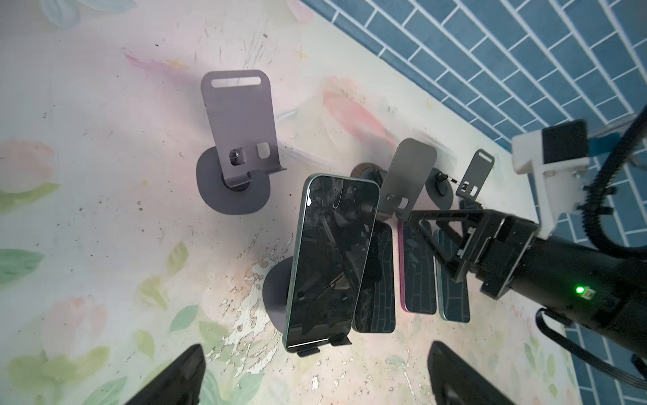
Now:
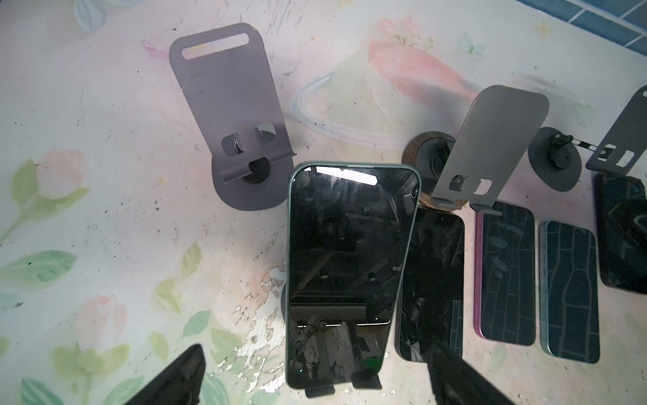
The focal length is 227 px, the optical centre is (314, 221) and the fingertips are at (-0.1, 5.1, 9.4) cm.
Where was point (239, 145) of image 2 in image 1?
[242, 158]
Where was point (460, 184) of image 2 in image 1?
[389, 200]
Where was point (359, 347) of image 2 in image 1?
[332, 318]
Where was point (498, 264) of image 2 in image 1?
[412, 258]
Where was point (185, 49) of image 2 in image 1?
[213, 80]
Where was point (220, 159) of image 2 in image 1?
[226, 167]
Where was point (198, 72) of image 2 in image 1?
[220, 98]
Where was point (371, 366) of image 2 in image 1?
[343, 330]
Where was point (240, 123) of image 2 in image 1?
[245, 141]
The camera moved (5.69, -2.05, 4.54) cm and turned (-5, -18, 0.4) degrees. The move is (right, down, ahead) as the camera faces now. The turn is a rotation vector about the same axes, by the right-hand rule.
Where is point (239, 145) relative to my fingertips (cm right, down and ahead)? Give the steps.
In image 1: (242, 158)
Lens distortion: small
With the camera's turn undone = (242, 158) rotated by (5, 18, -0.4) degrees = (314, 140)
Shift in x = 314 - 239 = 75 px
Pixels from centre = 314 - 314 = 0 px
Depth = (focal length × move right - pixels from centre × move ahead) / shift = (227 × 5.69 - 0 × 4.54) / 75 = (1291.63 - 0) / 75 = 1291.63 / 75 = 17.2 cm
Right of the camera ≈ -5.7 cm
Down from the camera ≈ -5.3 cm
From the fingertips = (right, down, depth) - fingertips = (-5.7, -5.3, 17.2) - (-0.1, 5.1, 9.4) = (-5.6, -10.4, 7.8) cm
Would the fingertips close on that exact spot? no
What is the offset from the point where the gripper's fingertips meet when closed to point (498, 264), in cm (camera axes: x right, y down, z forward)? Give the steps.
In image 1: (412, 258)
Lens distortion: small
With the camera's turn undone = (412, 258) rotated by (5, 18, -0.4) degrees = (512, 243)
Shift in y = 243 - 264 = -21 px
Pixels from centre = 243 - 221 = 22 px
Depth = (focal length × move down - pixels from centre × move ahead) / shift = (227 × (-2.05) - 22 × 4.54) / (-21) = (-465.35 - 99.88) / (-21) = -565.23 / (-21) = 26.9 cm
Right of the camera ≈ 21.8 cm
Down from the camera ≈ 4.8 cm
From the fingertips = (right, down, depth) - fingertips = (21.8, 4.8, 26.9) - (-0.1, 5.1, 9.4) = (21.9, -0.3, 17.5) cm
Would the fingertips close on that exact spot? no
